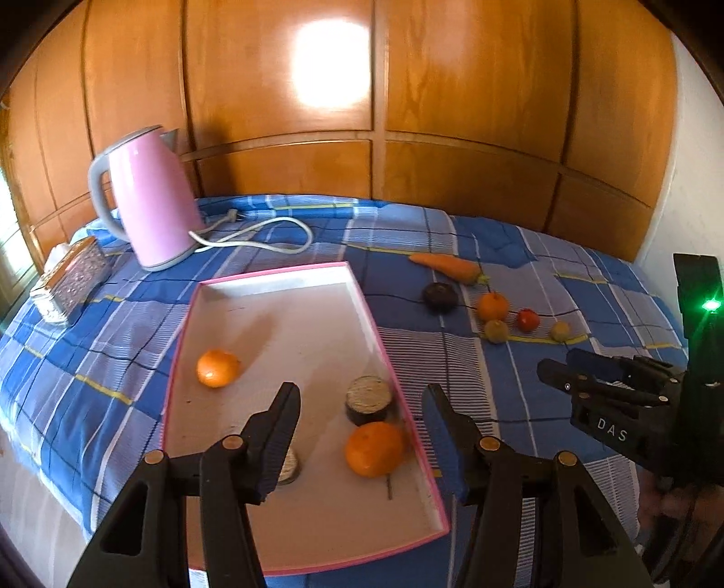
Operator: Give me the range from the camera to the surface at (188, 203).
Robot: 37.7 centimetres
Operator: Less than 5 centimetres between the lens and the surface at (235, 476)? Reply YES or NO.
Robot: NO
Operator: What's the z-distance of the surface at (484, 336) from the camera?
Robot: 28.8 centimetres
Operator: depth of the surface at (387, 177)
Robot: 47.5 centimetres
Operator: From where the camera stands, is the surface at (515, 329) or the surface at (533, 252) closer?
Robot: the surface at (515, 329)
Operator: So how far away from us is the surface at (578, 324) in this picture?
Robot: 28.4 centimetres
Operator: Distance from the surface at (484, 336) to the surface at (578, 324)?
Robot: 15.1 centimetres
